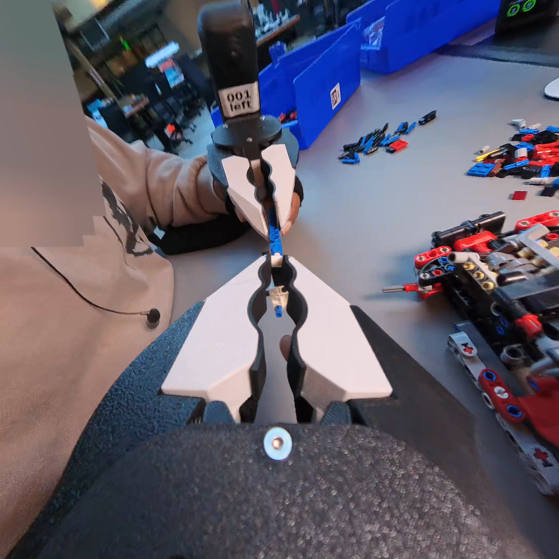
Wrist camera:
Of the point at (318, 406) and the point at (227, 434), the lower depth value goes to the point at (227, 434).
Of the point at (153, 54) and the point at (520, 5), the lower depth value goes to the point at (520, 5).
Of the point at (120, 124) and the point at (292, 0), the lower depth value goes to the point at (120, 124).
The point at (318, 406) and the point at (520, 5) are 66.6 cm apart.
The actual distance between the point at (292, 0) and the point at (339, 354) is close to 714.9 cm.
